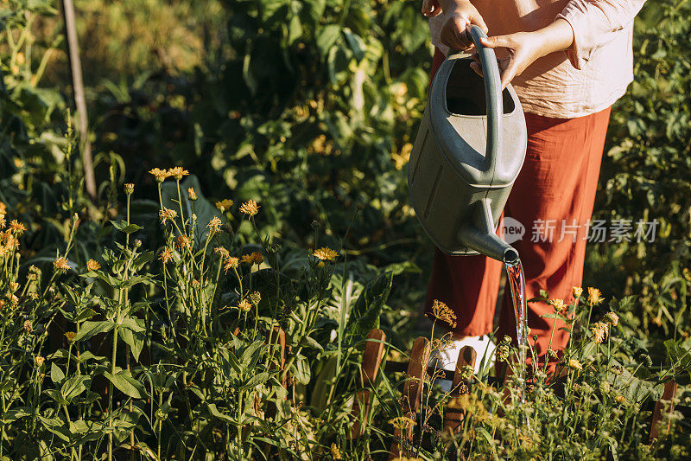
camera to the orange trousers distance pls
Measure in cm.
Maybe 243 cm.
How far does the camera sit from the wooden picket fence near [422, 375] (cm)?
Maybe 222 cm.
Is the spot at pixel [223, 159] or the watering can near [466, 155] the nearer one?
The watering can near [466, 155], by the look of it.
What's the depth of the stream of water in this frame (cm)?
Approximately 236 cm.
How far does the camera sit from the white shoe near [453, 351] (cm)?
Around 255 cm.
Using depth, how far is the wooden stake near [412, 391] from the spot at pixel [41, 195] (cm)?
Straight line: 134 cm.
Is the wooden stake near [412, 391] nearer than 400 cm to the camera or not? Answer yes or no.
yes
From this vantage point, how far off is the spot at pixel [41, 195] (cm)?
Approximately 303 cm.
